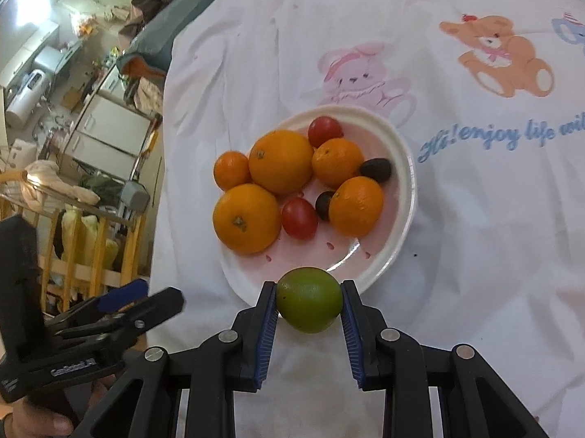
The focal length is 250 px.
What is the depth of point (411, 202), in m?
0.16
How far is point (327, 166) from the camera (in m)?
0.20
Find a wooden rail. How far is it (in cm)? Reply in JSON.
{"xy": [98, 257], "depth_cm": 114.6}
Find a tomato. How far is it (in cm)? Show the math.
Position in the image: (299, 218)
Edge pixels: (293, 238), (304, 199)
Size in pixels = sqrt((304 - 293)**2 + (238 - 199)**2) = 41 px
True size ~ 3.4 cm
Depth = focal length * true size / size in pixels = 250 * 3.4 / 41 = 20.7 cm
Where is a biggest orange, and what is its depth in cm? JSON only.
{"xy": [246, 218], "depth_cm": 20.4}
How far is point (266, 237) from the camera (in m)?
0.22
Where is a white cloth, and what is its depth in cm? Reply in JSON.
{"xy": [502, 279], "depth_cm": 12.6}
